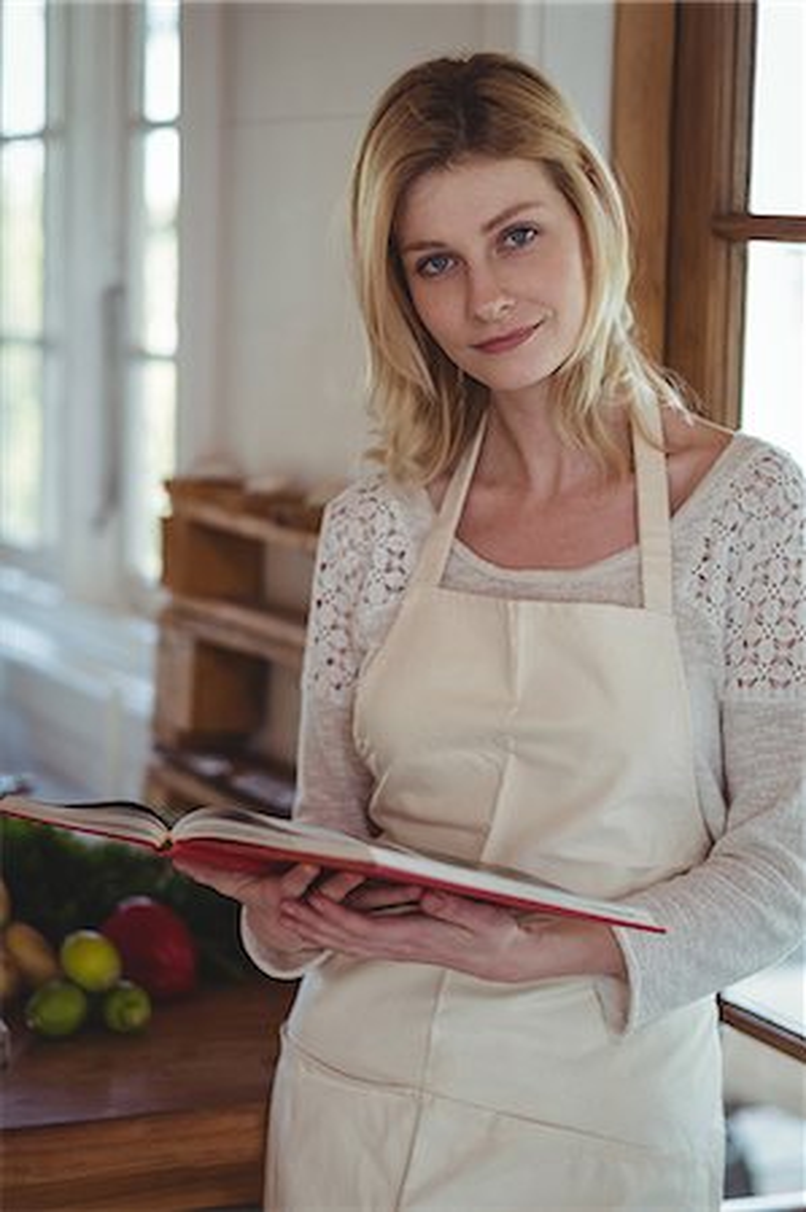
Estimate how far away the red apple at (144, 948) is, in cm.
246.3
